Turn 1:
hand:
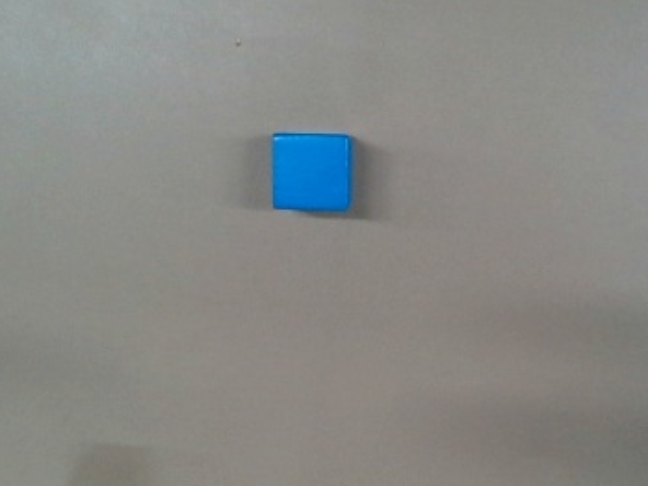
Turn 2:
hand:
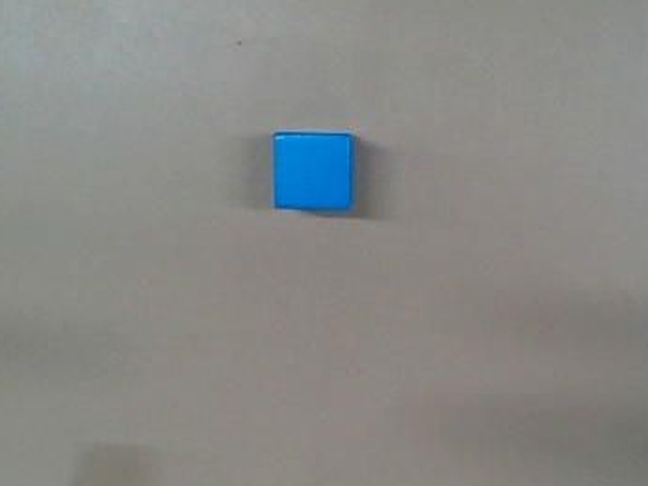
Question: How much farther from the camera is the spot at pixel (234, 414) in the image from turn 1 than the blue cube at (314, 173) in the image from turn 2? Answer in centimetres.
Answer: 8.9 cm

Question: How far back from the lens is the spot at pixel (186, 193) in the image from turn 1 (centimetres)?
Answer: 53.5 cm

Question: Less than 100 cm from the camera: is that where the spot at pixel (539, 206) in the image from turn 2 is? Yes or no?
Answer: Yes

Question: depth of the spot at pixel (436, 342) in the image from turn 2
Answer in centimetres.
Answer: 53.7 cm

